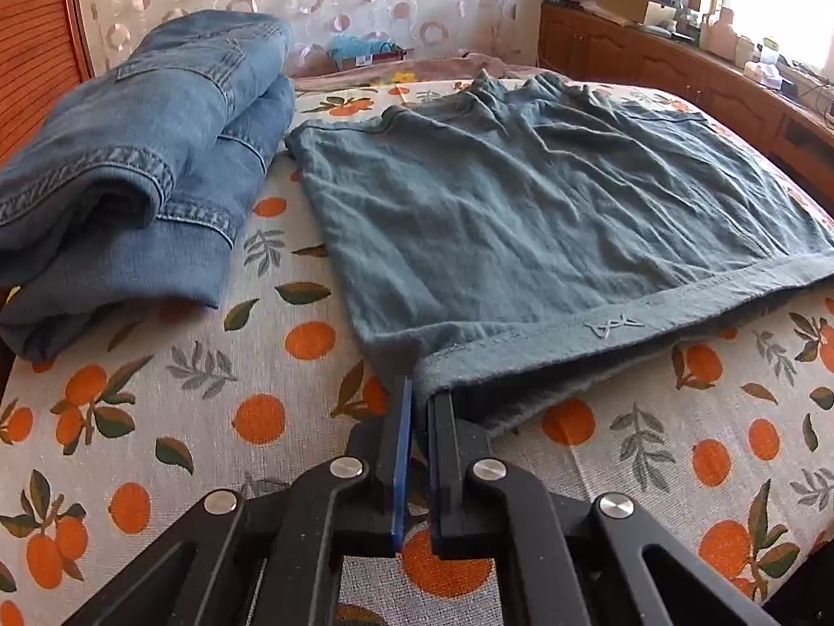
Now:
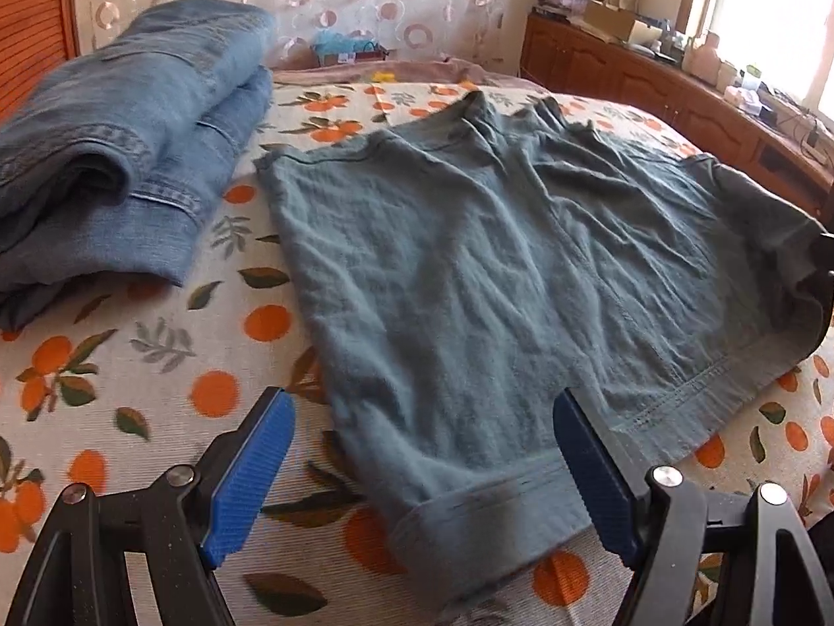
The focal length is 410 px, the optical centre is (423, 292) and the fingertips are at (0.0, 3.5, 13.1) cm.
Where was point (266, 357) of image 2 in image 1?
[312, 377]
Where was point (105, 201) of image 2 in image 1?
[129, 225]
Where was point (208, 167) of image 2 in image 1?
[235, 182]
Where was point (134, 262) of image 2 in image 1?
[165, 285]
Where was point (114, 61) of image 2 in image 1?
[127, 80]
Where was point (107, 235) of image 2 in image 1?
[135, 260]
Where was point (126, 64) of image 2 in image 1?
[140, 83]
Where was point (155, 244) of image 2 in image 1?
[186, 266]
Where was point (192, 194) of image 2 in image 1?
[220, 212]
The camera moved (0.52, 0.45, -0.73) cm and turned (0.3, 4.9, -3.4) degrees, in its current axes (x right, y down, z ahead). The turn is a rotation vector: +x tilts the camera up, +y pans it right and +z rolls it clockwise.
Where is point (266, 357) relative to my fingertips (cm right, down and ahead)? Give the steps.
Same point in image 1: (312, 377)
Lens distortion: too large to triangulate
Depth ≈ 15.7 cm
Right of the camera ≈ -6.4 cm
Down from the camera ≈ 2.7 cm
Offset = (right, down, depth) − fingertips = (-6.4, 2.7, 15.7) − (0.0, 3.5, 13.1) = (-6.4, -0.8, 2.6) cm
If I closed now, would that point be between the fingertips? no
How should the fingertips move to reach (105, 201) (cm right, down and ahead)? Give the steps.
Same point in image 1: (129, 225)
Lens distortion: too large to triangulate
Depth ≈ 13.9 cm
Right of the camera ≈ -14.2 cm
Down from the camera ≈ -4.1 cm
Offset = (right, down, depth) − fingertips = (-14.2, -4.1, 13.9) − (0.0, 3.5, 13.1) = (-14.2, -7.6, 0.8) cm
If I closed now, would that point be between the fingertips? no
